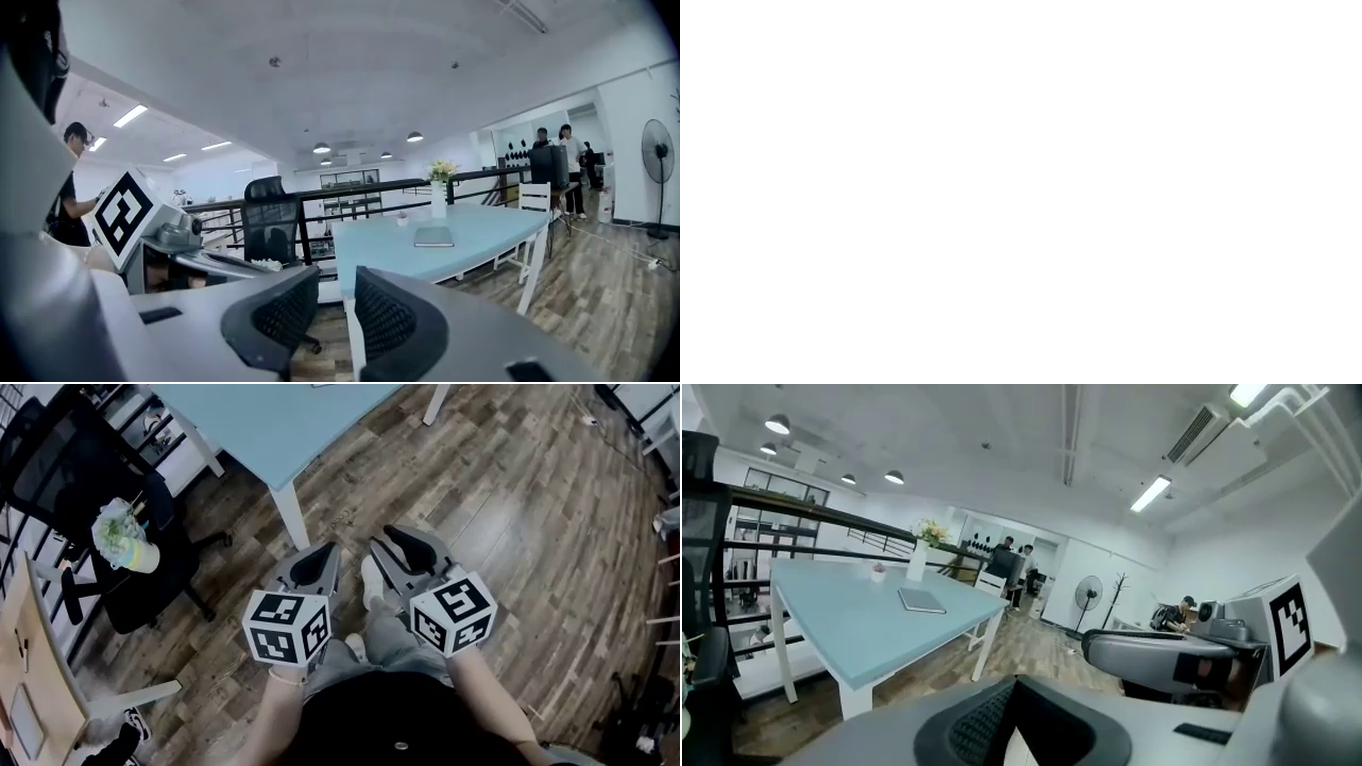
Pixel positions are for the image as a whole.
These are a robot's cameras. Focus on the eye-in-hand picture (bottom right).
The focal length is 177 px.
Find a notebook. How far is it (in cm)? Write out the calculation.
Location: (922, 600)
Edges: (899, 597), (940, 602)
Apparent span = sqrt((940 - 899)^2 + (602 - 597)^2) = 41 px
Physical span ≈ 15.9 cm
Distance from the camera = focal length * physical span / apparent span = 177 * 15.9 / 41 = 68.6 cm
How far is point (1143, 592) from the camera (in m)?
3.570
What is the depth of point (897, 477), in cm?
367.0
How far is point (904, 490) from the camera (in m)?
4.613
